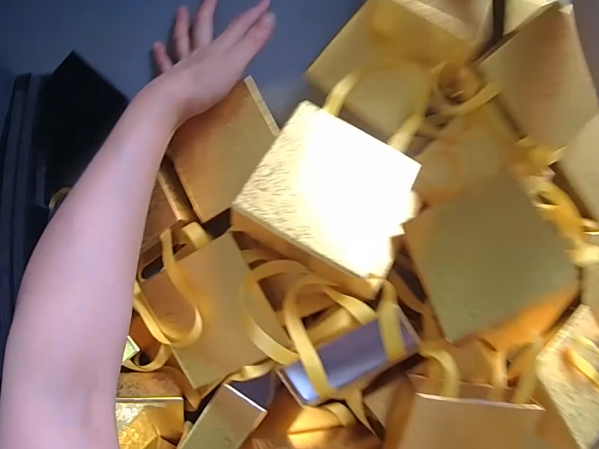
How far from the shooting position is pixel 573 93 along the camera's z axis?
0.912 ft

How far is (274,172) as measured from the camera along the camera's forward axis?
0.857 feet

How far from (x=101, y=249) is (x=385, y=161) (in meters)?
0.19

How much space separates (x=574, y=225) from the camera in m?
0.30

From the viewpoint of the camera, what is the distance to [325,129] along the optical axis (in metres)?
0.28

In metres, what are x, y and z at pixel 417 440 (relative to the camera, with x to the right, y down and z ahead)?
(0.086, 0.169, 0.292)

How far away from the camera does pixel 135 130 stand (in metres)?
0.27

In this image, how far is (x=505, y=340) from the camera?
28.9 cm

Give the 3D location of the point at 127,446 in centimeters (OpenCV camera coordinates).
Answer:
(-14.7, 19.1, 30.7)

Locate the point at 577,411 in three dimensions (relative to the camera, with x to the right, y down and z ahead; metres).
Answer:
(0.199, 0.146, 0.246)

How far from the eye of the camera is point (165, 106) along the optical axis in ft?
0.95

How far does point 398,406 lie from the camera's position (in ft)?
0.93

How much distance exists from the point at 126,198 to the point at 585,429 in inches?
14.25

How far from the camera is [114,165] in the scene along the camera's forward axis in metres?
0.25
